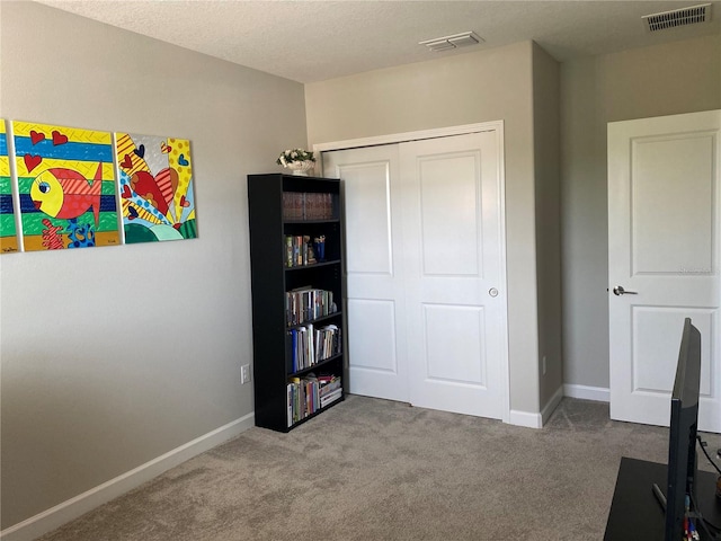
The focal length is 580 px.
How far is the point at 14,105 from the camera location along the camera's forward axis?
104 inches

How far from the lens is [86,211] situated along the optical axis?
2.91 metres

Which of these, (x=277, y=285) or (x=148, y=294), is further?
(x=277, y=285)

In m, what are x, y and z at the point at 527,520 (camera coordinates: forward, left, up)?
(2.67, -0.77, -1.15)

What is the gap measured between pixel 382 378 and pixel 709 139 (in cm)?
271

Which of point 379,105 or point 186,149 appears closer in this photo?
point 186,149

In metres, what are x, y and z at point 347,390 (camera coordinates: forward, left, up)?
(4.69, 0.11, -0.97)

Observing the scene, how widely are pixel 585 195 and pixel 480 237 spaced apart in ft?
3.07

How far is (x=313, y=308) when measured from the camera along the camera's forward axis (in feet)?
13.8

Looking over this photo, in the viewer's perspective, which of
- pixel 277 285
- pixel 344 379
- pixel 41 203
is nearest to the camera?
pixel 41 203

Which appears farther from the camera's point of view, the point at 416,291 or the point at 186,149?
the point at 416,291

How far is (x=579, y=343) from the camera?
14.3 ft

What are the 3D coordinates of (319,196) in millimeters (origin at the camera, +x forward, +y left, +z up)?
(4277, 304, 546)

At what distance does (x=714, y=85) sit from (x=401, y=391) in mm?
2973

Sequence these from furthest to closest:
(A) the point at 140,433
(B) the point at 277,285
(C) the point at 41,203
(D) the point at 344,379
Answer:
(D) the point at 344,379 → (B) the point at 277,285 → (A) the point at 140,433 → (C) the point at 41,203

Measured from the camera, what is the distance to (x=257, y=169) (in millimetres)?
4035

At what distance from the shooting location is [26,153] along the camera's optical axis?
2664 millimetres

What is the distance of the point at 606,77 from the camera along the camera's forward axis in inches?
160

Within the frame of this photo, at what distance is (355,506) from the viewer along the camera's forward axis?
2.86 metres

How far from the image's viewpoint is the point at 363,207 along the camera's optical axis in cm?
444

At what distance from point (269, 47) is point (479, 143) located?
58.4 inches

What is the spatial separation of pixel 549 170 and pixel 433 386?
1.74m

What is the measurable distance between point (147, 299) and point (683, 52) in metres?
3.72
